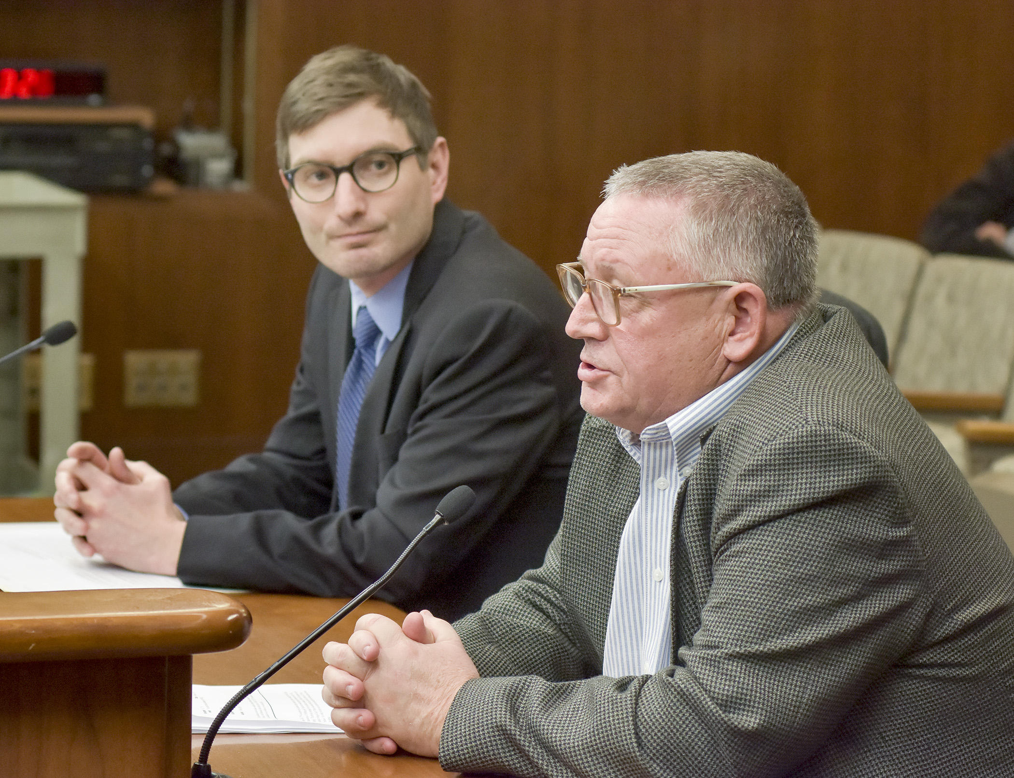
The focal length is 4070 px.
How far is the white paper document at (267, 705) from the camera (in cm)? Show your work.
Opposite edges: (191, 709), (331, 707)
Actual span: about 11.8 cm
Span in pixels = sqrt((331 - 191)^2 + (709 - 707)^2) = 140 px
Distance from the camera = focal length * actual span / span in pixels = 4070 * 11.8 / 140 = 343.0 cm
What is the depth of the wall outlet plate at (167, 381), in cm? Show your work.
Opposite edges: (124, 377), (199, 377)
Actual span: about 10.6 cm
Span in pixels = 199 - 124 = 75 px
Distance from the camera = focal length * actual span / span in pixels = 4070 * 10.6 / 75 = 575.2 cm
